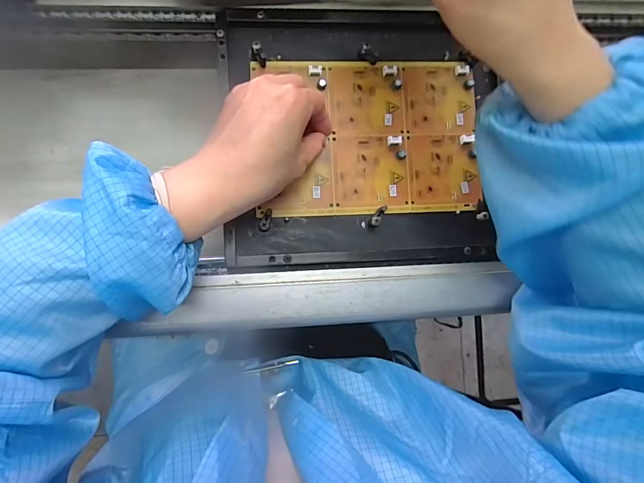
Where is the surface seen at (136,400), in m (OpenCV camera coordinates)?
(-0.238, 0.203, 0.443)

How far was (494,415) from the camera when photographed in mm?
254

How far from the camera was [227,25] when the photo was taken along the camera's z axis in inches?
12.77

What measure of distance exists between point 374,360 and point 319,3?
0.337 meters

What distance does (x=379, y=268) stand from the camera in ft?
1.094

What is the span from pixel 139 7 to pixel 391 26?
23.4 centimetres

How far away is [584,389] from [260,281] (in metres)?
0.262

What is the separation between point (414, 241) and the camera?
0.346m

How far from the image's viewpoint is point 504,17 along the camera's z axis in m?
0.204

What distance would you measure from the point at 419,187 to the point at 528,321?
0.464ft

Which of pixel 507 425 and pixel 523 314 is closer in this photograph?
pixel 507 425

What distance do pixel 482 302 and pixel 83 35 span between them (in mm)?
460

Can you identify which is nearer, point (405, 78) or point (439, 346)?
point (405, 78)

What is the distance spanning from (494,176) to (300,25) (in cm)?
22.7

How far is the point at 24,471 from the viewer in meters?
0.182

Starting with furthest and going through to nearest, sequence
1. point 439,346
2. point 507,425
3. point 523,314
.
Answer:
point 439,346
point 523,314
point 507,425

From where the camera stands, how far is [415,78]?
0.353 meters

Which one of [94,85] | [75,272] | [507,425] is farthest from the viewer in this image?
[94,85]

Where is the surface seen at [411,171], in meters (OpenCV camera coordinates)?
(0.082, -0.066, 0.348)

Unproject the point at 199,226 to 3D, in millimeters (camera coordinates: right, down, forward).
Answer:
(-79, -10, 227)

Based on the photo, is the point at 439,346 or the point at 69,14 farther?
the point at 439,346

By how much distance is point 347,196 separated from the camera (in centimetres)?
33.7

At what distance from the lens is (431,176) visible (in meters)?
0.351
